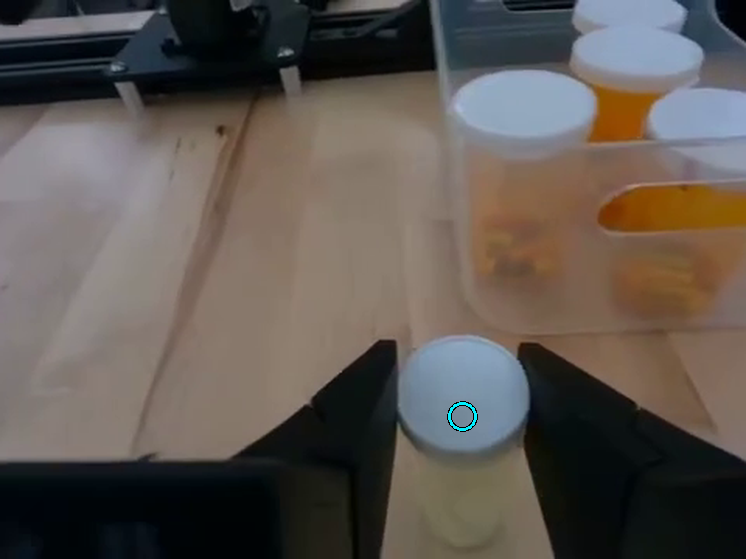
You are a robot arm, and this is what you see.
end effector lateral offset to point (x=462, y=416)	Left 0.2 centimetres
